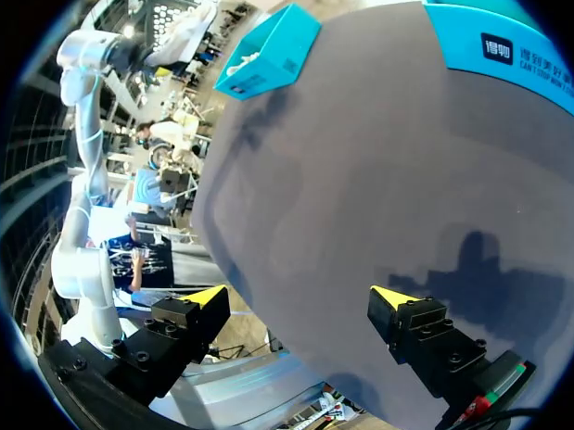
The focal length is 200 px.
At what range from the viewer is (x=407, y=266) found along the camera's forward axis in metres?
0.229

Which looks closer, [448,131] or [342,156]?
[448,131]

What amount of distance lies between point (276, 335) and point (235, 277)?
0.734ft

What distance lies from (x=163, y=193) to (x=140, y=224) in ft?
8.265

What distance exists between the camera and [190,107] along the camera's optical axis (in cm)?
403.5

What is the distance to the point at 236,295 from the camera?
204.6 centimetres

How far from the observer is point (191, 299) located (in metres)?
0.080

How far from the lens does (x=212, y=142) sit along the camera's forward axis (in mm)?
903

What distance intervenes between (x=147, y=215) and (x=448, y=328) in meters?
5.532

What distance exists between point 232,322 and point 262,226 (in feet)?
7.097

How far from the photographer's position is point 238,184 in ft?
1.986

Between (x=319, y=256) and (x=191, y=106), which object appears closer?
(x=319, y=256)

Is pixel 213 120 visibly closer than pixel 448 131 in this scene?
No

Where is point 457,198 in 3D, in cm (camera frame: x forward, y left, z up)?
(18.5, -22.5, 2.3)

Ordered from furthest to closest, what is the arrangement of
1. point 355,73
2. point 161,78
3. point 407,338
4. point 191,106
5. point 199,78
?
point 199,78
point 161,78
point 191,106
point 355,73
point 407,338

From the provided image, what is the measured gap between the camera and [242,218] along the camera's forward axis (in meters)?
0.560

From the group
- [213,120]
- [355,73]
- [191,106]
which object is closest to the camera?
[355,73]

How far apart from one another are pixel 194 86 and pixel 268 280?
852.8 cm

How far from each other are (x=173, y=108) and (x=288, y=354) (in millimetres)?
8049

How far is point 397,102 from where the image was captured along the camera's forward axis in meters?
0.257

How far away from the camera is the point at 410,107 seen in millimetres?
240

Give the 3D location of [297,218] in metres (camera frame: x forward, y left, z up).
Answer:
(0.398, -0.021, -0.007)

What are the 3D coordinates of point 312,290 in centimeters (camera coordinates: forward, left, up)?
(34.6, -4.8, -14.3)
